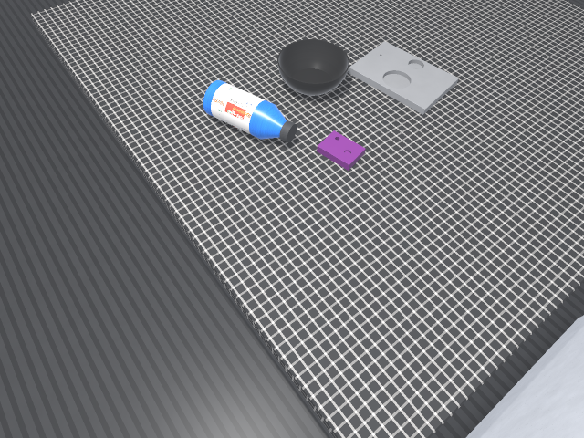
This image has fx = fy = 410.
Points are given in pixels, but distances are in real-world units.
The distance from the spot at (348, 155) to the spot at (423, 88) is 21 cm.
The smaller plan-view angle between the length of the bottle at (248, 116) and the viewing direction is 60°.
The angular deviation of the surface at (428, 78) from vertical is 90°.
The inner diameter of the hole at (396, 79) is 5 cm.
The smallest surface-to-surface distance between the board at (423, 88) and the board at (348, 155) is 14 cm.
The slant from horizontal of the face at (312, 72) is 2°.
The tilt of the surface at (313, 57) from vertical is 36°.
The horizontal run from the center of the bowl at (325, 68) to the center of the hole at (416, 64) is 20 cm.
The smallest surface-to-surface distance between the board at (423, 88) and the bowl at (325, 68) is 2 cm.
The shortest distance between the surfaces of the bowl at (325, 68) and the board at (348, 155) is 8 cm.
